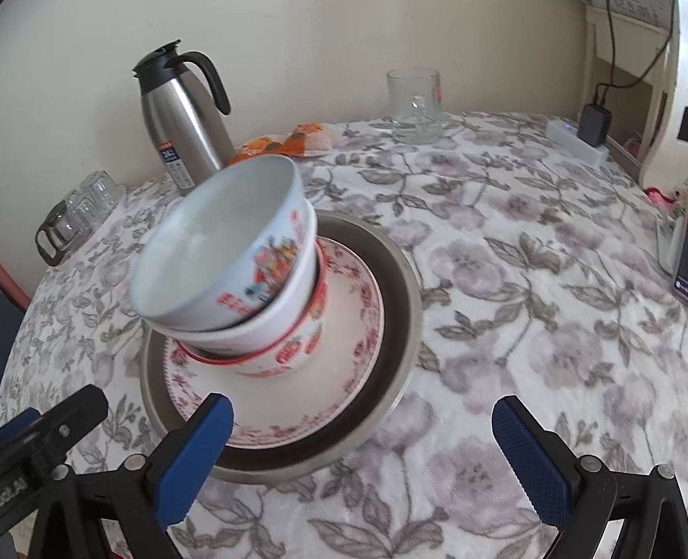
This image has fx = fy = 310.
**Question:** I'd like the distance from the camera to pixel <592, 122>. Answer in cm.
**Answer:** The depth is 32.3 cm.

**Question:** So how far away from us is pixel <513, 273> in this picture? Answer in cm.
**Answer:** Estimated at 26.9 cm.

**Question:** Tell me how far into the scene pixel <223, 289> sits, measured from the camera. Answer in cm.
**Answer:** Looks like 11.7 cm.

**Question:** Checking: how far is pixel <592, 122> from pixel <513, 273>? Answer in cm.
**Answer:** It's about 33.3 cm.

**Question:** Estimate how far from the lens pixel <349, 391> is. Answer in cm.
**Answer:** I'd estimate 18.1 cm.

**Question:** Depth estimate for pixel <235, 329>, please. Answer in cm.
**Answer:** Roughly 13.6 cm from the viewpoint.

**Question:** what depth is pixel <511, 237> at
Answer in cm.
**Answer:** About 29.2 cm from the camera.

